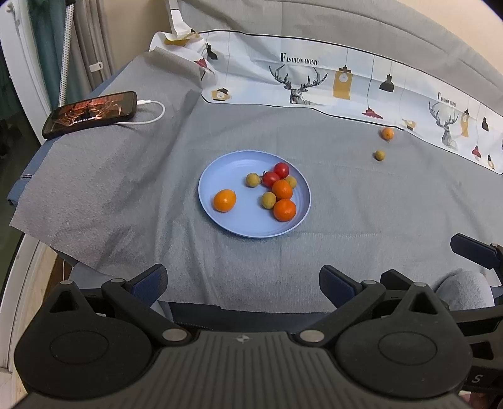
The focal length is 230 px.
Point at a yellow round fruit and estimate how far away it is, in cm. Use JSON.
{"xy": [268, 198], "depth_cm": 38.1}
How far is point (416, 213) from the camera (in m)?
0.411
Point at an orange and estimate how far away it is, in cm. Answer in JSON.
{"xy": [285, 209], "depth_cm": 36.8}
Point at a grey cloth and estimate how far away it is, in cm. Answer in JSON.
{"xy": [110, 196], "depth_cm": 25.1}
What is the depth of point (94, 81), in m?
0.630
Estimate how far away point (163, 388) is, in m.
0.038
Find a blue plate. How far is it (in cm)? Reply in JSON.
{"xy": [247, 219], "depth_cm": 37.7}
